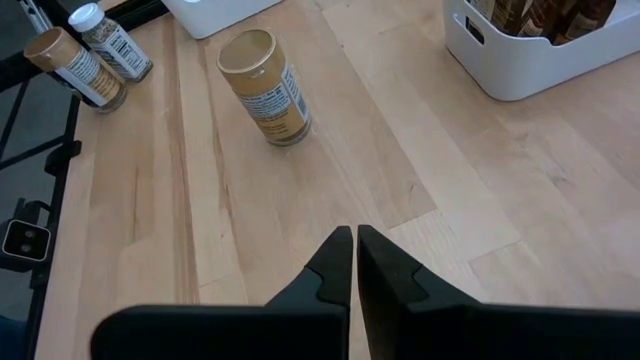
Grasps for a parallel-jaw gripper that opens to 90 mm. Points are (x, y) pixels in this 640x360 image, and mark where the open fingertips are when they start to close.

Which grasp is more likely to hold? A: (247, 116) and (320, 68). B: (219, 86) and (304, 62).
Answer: B

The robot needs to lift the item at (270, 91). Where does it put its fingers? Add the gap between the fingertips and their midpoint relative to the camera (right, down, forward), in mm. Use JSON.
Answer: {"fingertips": [[223, 95], [295, 54]], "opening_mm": 79, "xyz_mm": [-59, -102, 308]}

